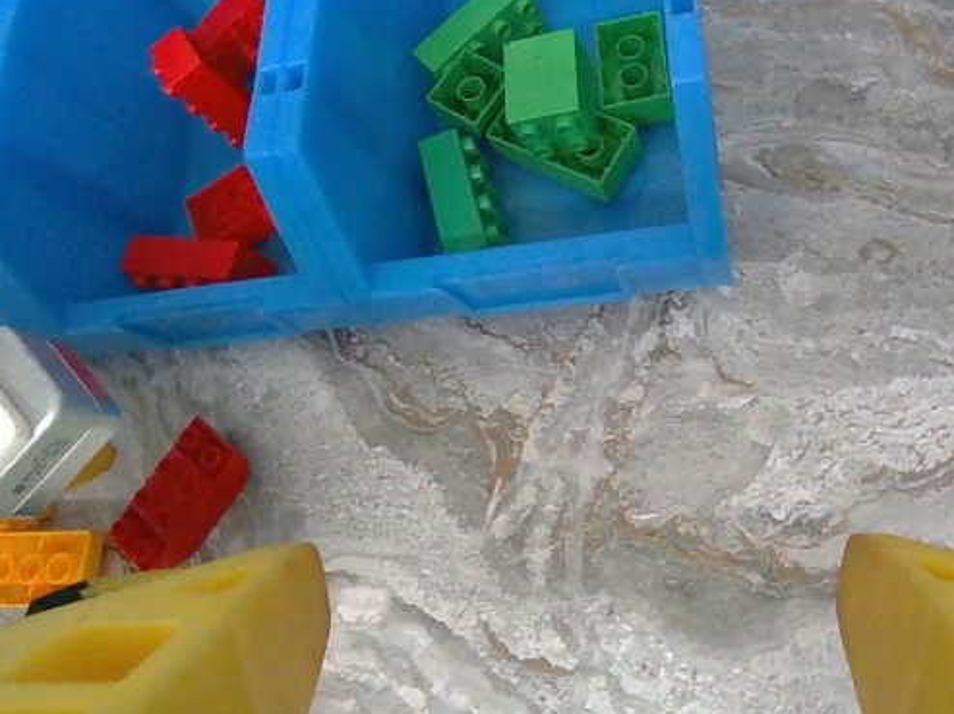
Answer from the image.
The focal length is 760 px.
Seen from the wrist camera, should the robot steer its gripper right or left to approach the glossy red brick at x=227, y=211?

left

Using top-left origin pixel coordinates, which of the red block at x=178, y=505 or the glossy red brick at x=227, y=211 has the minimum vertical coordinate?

the glossy red brick

